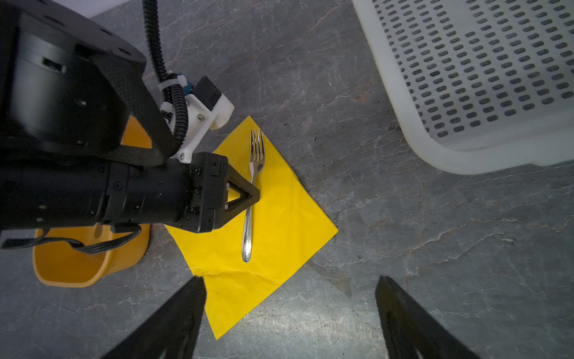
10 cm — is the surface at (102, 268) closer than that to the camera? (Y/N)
N.
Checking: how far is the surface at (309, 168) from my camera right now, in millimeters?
~265 mm.
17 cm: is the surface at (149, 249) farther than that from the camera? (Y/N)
Y.
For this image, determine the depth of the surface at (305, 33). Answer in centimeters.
~30.0 cm.
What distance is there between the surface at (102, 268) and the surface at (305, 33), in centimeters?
~40.5 cm.
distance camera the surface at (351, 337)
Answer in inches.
~8.7 in.
